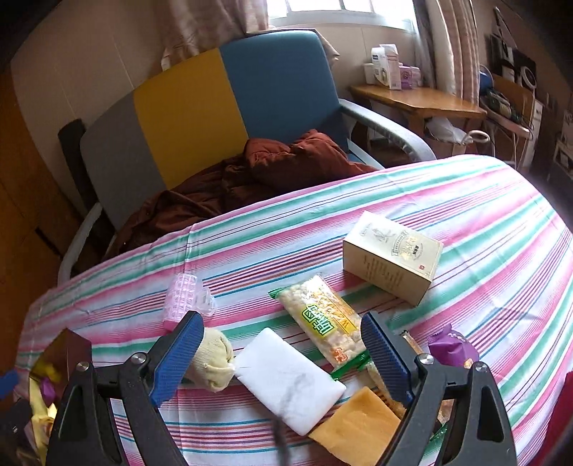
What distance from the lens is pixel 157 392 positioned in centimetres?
5.7

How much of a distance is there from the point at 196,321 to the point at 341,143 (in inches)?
33.68

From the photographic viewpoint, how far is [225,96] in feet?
2.042

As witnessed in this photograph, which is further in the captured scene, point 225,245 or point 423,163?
point 423,163

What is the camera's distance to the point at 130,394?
4.7 centimetres

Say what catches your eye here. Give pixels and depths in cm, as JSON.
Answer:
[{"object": "brown blanket", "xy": [251, 169], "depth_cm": 53.7}, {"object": "rolled cream sock", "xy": [213, 362], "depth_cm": 16.0}, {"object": "orange sponge", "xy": [358, 423], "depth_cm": 11.7}, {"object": "pink hair roller", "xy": [183, 298], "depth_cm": 22.9}, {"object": "snack packet", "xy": [322, 315], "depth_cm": 19.3}, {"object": "armchair", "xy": [201, 108], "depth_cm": 63.2}]

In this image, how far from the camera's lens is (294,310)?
20.7 cm

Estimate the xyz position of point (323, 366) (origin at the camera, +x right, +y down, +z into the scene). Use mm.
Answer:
(39, 107, 183)

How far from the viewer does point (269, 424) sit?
153 mm

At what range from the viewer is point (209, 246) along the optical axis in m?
0.320

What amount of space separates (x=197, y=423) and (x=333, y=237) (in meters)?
0.270

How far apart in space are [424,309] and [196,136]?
2.727 feet

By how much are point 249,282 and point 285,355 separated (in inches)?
4.18

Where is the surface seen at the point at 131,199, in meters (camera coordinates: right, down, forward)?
(-0.650, -0.223, 0.782)

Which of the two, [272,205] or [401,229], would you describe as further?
[272,205]

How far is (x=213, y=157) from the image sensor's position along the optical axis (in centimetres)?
74.5

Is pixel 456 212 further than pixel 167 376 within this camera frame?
Yes

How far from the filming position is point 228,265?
0.940 feet
